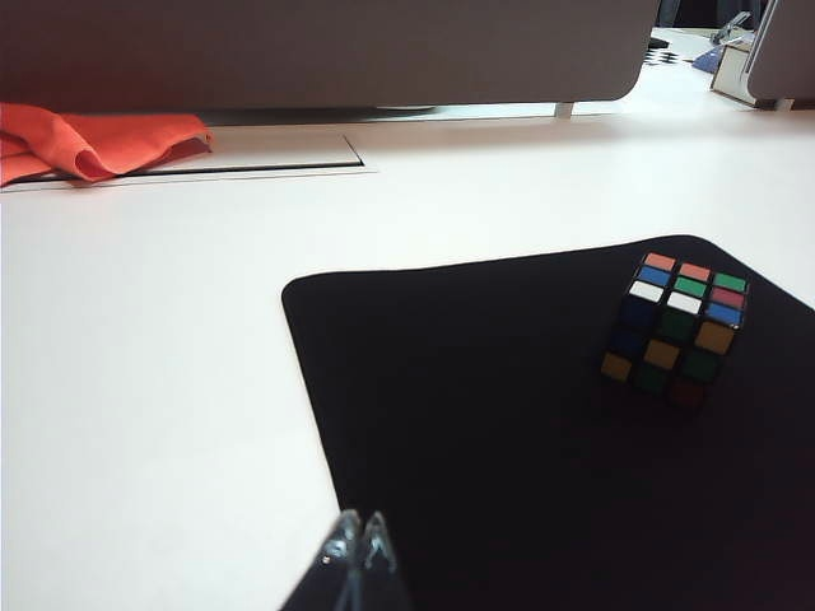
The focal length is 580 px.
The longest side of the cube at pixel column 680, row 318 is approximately 0.079 m.
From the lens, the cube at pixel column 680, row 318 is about 0.298 m away.
